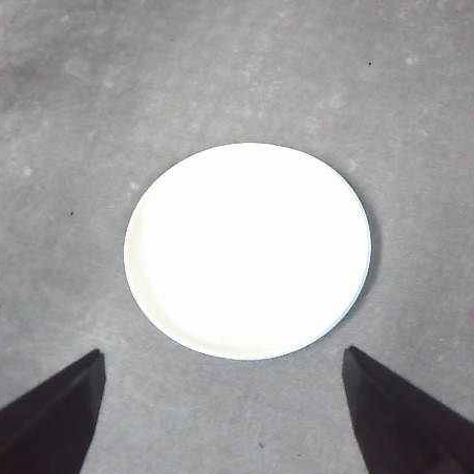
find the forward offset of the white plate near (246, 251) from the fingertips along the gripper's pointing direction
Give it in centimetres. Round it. 29 centimetres
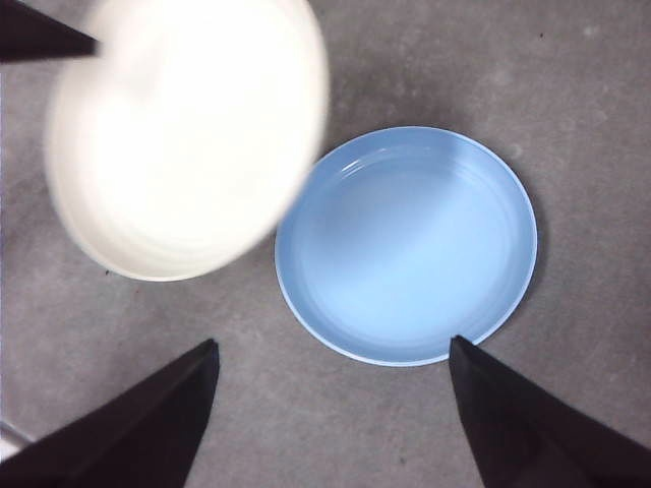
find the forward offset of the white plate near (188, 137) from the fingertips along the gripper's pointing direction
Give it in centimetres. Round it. 18 centimetres
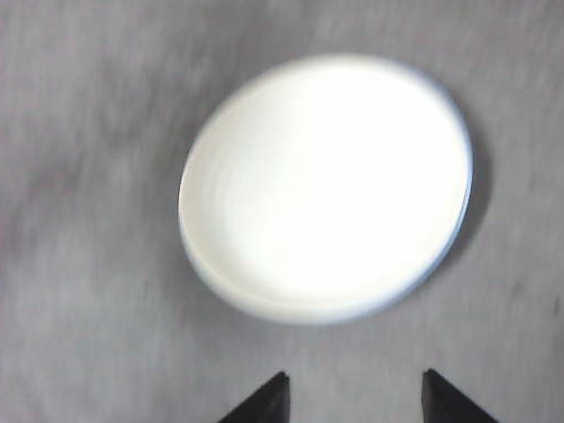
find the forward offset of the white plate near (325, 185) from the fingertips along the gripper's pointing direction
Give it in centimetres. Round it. 27 centimetres
